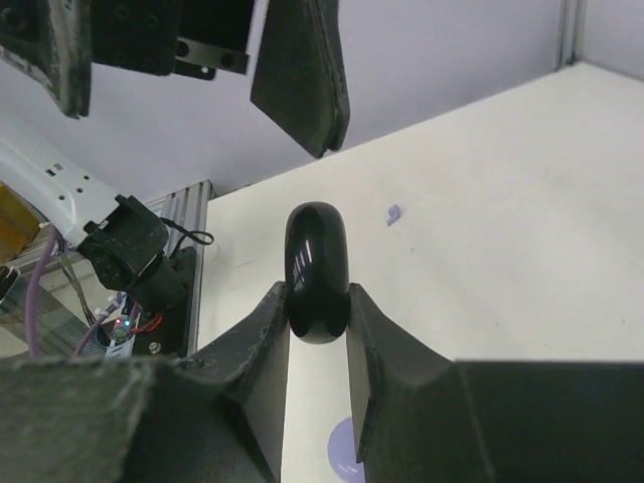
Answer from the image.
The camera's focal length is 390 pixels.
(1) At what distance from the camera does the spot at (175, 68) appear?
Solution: around 16.5cm
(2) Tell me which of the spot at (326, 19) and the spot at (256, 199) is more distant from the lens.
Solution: the spot at (256, 199)
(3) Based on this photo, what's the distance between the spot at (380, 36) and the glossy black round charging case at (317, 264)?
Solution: around 65.5cm
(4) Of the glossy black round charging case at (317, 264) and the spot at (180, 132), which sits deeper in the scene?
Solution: the spot at (180, 132)
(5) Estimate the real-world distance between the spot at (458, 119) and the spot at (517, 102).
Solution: around 9.8cm
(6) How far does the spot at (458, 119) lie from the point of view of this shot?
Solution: around 65.1cm
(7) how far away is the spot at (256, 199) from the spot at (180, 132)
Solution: around 19.9cm
